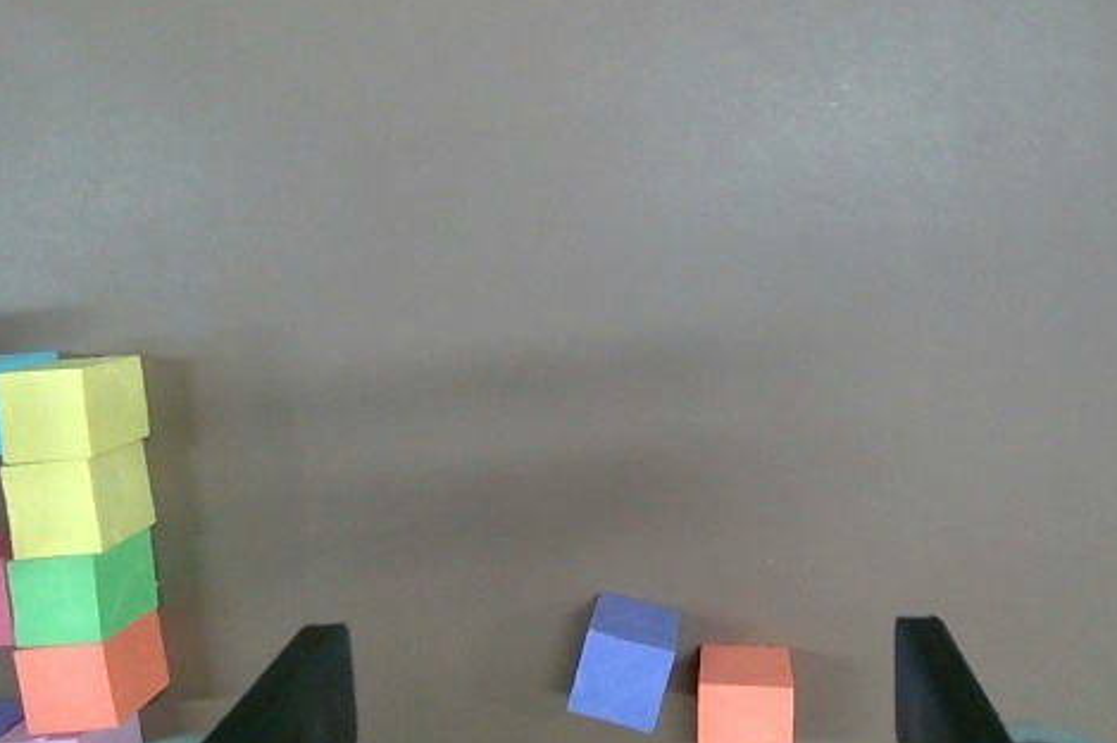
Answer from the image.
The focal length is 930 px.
Question: After rotating the image 180 degrees, does the green block at pixel (x=75, y=601) appear to the left of the purple block at pixel (x=637, y=637)?
A: yes B: no
Answer: B

Question: If I drag the yellow block at pixel (x=70, y=410) straight away from the orange block at pixel (x=746, y=679), which way does it move in the image, left or right?
A: left B: right
Answer: A

Question: If you tore the picture into two strips with a vertical tear separating the green block at pixel (x=75, y=601) from the orange block at pixel (x=746, y=679), which strip would the orange block at pixel (x=746, y=679) be on, the left or right strip?
A: left B: right
Answer: B

Question: After swapping the yellow block at pixel (x=70, y=410) with the purple block at pixel (x=637, y=637), is the yellow block at pixel (x=70, y=410) on the left or right side of the purple block at pixel (x=637, y=637), as seen by the camera?
A: right B: left
Answer: A

